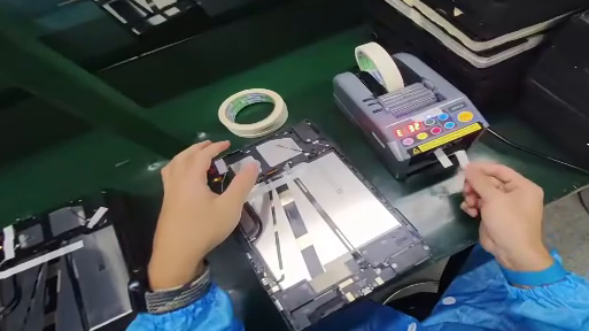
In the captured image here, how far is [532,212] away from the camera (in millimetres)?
316

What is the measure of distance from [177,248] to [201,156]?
0.113m

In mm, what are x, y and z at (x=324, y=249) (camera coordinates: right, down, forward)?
(31, 105, 355)

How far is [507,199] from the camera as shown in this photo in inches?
12.66

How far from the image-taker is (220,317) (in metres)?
0.344

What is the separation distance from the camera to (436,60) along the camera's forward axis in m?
0.424

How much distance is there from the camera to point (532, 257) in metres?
0.309

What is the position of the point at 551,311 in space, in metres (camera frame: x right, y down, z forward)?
(0.233, 0.176, 0.306)

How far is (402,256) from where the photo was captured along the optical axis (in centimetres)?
32.7

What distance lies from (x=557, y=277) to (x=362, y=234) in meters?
0.188

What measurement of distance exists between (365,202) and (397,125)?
0.361ft

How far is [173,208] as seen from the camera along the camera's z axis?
0.343 m

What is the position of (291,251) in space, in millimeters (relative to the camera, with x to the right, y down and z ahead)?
(1, 108, 365)

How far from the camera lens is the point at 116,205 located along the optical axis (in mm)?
506

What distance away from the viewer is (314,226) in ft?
1.214
